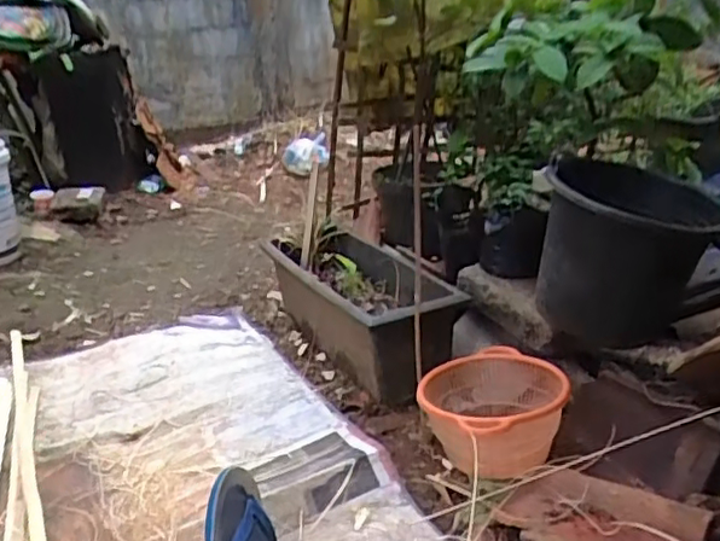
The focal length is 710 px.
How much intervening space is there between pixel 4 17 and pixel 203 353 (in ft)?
5.056

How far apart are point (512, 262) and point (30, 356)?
1.129 metres

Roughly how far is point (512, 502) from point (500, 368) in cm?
28.3

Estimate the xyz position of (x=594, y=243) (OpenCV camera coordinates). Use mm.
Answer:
(389, -45, 1178)

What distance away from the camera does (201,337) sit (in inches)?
67.64

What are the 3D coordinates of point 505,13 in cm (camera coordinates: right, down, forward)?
(30.7, -54.1, 150.0)

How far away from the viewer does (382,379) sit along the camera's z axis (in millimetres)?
1396

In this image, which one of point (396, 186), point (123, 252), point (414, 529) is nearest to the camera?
point (414, 529)

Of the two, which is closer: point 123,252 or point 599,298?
point 599,298

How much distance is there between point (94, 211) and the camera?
275.9 centimetres

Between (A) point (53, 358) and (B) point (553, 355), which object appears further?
(A) point (53, 358)

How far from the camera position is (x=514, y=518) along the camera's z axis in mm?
1053

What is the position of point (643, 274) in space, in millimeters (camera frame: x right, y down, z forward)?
(493, 7, 1237)

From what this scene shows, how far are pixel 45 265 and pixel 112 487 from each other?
112.9 cm

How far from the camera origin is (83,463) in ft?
4.297

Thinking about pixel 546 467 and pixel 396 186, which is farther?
pixel 396 186

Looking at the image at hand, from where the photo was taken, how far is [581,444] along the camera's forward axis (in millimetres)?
1172

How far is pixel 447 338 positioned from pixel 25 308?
113.4 cm

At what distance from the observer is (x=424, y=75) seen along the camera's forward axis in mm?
1852

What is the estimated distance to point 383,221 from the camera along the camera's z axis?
1.977 m

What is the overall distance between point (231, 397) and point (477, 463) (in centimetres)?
58.6

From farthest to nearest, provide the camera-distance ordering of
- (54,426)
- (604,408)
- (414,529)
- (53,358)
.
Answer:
(53,358) > (54,426) > (604,408) > (414,529)

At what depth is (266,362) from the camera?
1624mm
